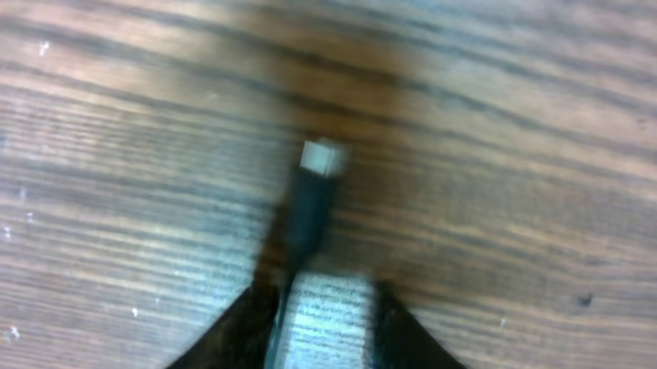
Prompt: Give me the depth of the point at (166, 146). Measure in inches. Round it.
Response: 3

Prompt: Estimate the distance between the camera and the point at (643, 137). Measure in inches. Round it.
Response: 3

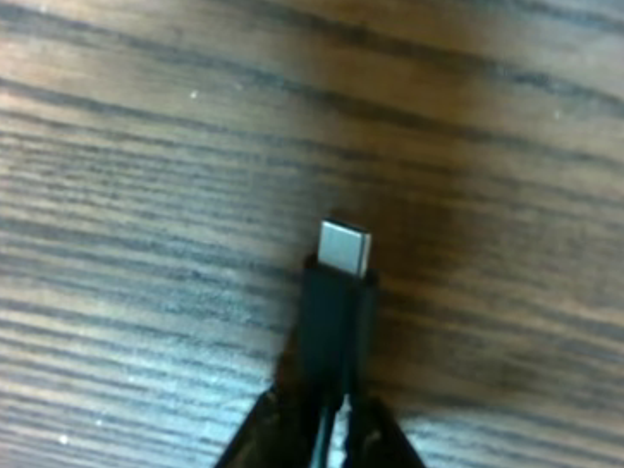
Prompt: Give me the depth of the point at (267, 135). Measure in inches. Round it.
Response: 3

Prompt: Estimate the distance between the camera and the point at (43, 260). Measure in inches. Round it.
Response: 4

